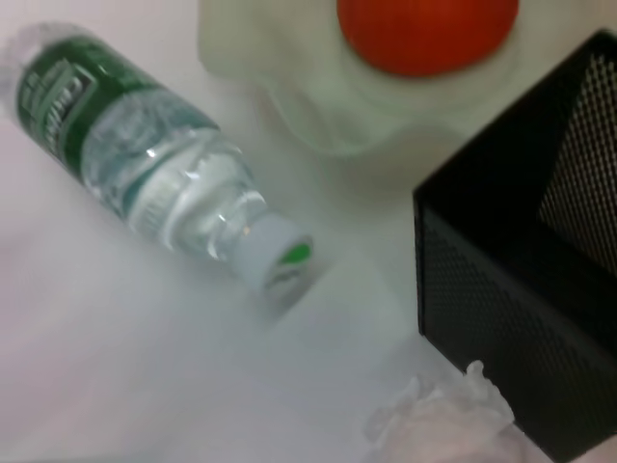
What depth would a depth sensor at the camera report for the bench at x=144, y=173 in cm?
no bench in view
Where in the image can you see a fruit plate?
x=290, y=107
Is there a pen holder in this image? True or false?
true
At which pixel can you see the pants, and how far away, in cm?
no pants in this image
